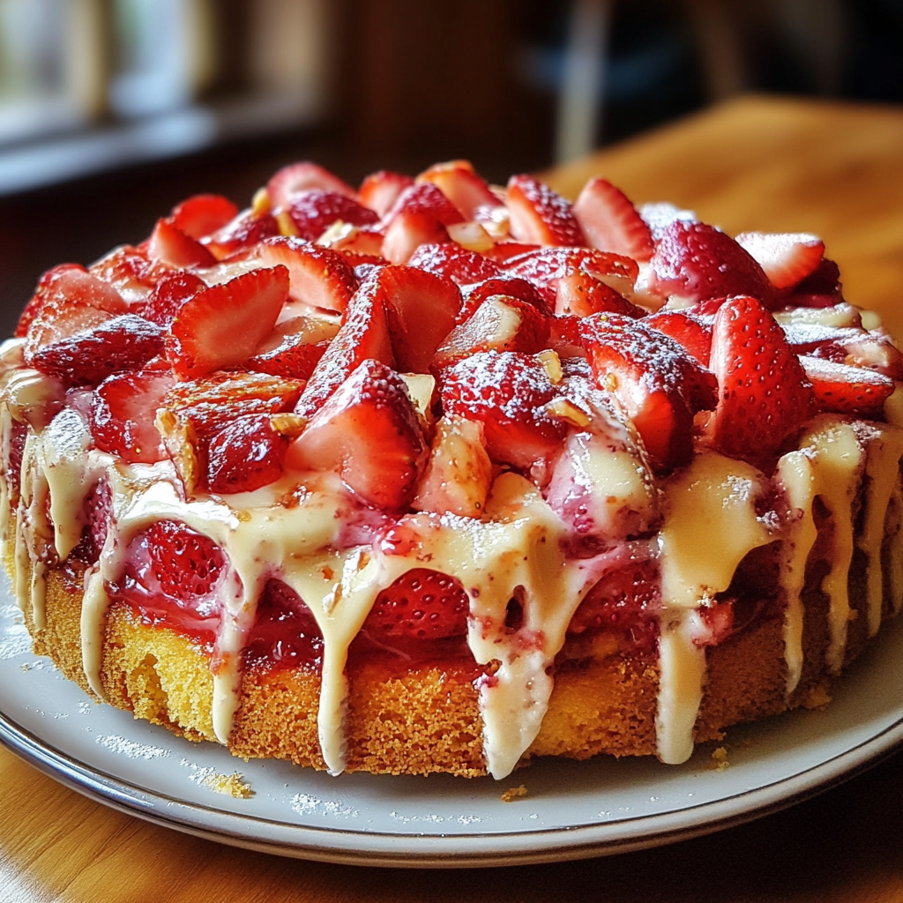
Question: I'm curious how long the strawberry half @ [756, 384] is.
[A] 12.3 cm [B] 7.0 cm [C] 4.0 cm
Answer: C

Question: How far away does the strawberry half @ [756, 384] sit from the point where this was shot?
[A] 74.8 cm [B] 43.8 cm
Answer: B

